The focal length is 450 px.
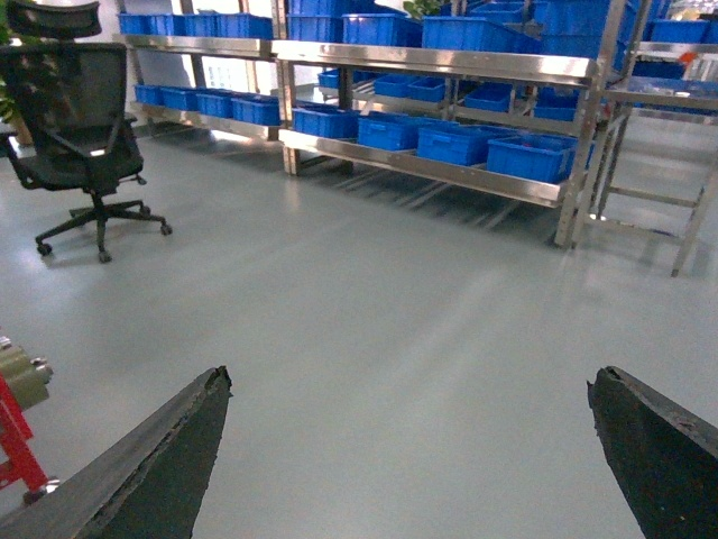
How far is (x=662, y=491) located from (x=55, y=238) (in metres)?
2.918

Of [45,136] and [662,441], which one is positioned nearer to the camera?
[662,441]

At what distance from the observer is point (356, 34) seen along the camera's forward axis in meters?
2.408

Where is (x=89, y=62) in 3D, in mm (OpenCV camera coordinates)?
(-1174, -920, 1899)

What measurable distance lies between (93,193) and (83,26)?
0.767 m

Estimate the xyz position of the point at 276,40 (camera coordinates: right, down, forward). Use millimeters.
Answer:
(-557, -1474, 2774)

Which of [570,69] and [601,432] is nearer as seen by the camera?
[601,432]

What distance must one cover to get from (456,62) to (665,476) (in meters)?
2.341

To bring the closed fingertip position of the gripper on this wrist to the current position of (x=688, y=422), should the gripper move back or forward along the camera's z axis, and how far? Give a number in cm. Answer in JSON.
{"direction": "back", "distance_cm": 2.1}

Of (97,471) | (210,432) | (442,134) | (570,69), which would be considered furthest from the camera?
(442,134)

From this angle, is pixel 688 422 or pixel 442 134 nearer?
pixel 688 422

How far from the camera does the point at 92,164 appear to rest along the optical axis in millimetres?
2042

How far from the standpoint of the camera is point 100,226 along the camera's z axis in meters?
2.278

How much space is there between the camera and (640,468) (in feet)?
0.279

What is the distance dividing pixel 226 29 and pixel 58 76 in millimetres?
1431

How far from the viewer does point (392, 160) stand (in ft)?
8.496

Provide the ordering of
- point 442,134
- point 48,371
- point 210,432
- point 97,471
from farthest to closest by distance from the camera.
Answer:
point 442,134
point 48,371
point 210,432
point 97,471

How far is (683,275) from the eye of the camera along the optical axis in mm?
2107

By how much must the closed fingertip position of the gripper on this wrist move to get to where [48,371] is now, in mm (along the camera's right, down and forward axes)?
(-371, 82, 411)

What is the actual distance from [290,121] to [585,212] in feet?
6.413

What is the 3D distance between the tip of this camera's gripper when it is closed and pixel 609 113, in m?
2.325

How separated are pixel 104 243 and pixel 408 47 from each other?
75.03 inches

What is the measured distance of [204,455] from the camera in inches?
3.44

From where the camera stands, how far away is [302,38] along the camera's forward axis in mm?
2649

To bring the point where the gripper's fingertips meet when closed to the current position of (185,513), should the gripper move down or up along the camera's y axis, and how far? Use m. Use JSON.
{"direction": "down", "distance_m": 0.020}

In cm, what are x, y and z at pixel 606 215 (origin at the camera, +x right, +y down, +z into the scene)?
(146.3, -39.4, 274.6)

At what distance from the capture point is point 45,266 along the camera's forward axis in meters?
2.145
